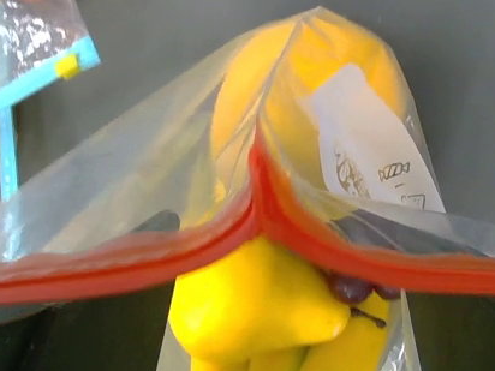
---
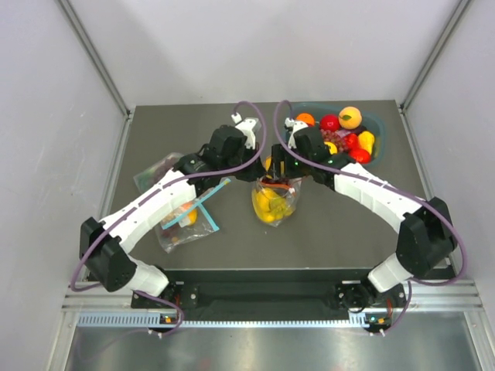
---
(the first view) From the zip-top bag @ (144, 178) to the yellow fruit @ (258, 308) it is 17 cm.
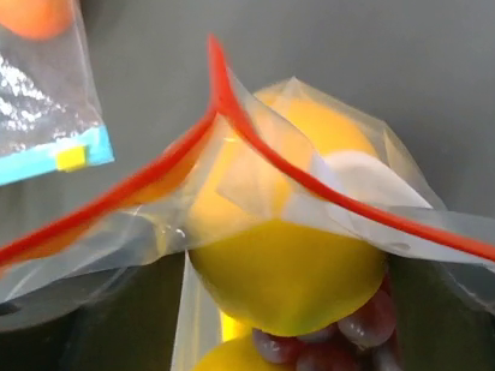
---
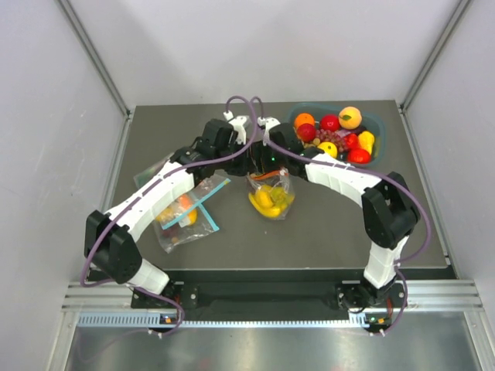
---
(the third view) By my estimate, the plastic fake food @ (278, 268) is 12 cm from the camera.
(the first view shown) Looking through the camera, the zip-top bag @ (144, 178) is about 35 cm away.
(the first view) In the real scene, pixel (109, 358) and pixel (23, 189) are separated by 32 cm, point to point.
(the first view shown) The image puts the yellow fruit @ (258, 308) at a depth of 21 cm.
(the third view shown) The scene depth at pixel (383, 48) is 24 cm.
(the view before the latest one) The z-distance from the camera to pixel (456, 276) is 9 cm.
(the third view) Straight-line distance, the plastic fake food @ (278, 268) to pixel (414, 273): 3 cm.
